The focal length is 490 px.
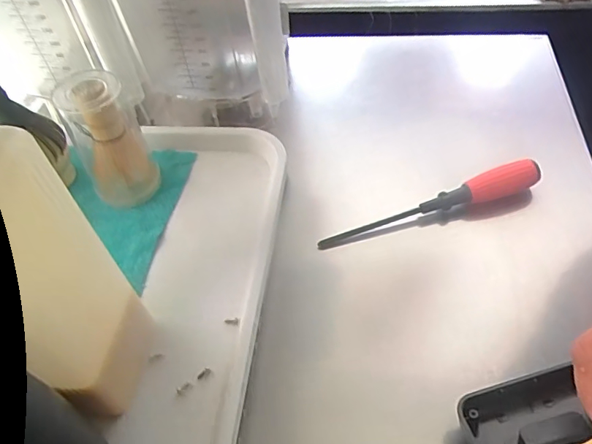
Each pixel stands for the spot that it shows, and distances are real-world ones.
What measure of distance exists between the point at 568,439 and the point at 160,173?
0.38 metres

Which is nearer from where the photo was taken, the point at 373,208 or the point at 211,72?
the point at 211,72

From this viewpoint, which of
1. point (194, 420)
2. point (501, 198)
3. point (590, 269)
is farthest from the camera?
point (590, 269)

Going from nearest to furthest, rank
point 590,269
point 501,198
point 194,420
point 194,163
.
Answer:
1. point 194,420
2. point 501,198
3. point 194,163
4. point 590,269

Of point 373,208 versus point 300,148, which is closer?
point 300,148

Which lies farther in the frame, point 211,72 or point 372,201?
point 372,201

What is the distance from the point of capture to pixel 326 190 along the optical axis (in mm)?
779

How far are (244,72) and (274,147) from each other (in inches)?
3.49

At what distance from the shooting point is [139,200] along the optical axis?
0.44 m

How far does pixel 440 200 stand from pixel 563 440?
0.21m

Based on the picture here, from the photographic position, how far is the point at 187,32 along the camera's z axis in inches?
16.20

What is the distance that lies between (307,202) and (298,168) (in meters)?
0.07

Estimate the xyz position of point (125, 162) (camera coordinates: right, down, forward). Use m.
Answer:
(-0.157, -0.055, 0.448)

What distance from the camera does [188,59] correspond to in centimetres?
43.5

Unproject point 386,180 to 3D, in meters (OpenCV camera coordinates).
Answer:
(0.145, -0.067, 0.776)

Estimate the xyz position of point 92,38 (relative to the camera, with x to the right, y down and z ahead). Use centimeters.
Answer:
(-16.9, -15.2, 40.4)

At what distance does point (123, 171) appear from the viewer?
1.468ft

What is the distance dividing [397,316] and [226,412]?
497 mm

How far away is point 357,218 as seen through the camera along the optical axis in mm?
809

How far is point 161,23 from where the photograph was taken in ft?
1.33

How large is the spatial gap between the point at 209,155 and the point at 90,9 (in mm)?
157

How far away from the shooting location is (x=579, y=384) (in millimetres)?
251

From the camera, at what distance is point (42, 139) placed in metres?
0.43
